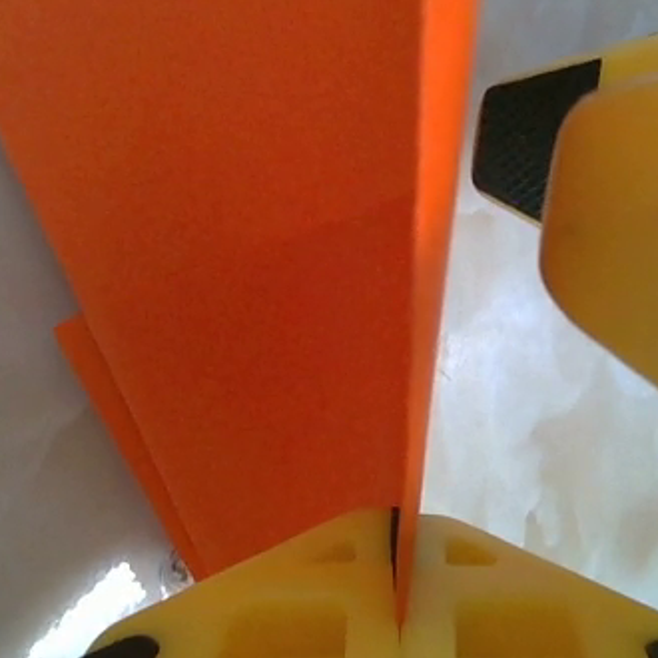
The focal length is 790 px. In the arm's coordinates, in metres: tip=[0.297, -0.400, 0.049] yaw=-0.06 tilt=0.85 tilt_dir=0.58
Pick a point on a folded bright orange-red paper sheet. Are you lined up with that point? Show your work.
Folded bright orange-red paper sheet: at (230, 146)
Spot straight below the gripper: (296, 514)
Error right in the picture ≈ -0.011 m
Error up in the picture ≈ 0.050 m
Picture right, in the arm's axes = (cos(yaw), sin(yaw)) = (cos(-0.06), sin(-0.06)) = (0.998, -0.060)
Picture up, in the arm's axes = (-sin(yaw), cos(yaw)) = (0.060, 0.998)
Move = error right · picture right + error up · picture up = -0.011 · (0.998, -0.060) + 0.050 · (0.060, 0.998) = (-0.008, 0.051) m
Target = tip + move = (0.297, -0.400) + (-0.008, 0.051) = (0.289, -0.349) m
Length of the move = √((-0.008)² + 0.051²) = 0.052 m
Lined up (within 0.02 m)? 0.052 ≥ 0.02, so no
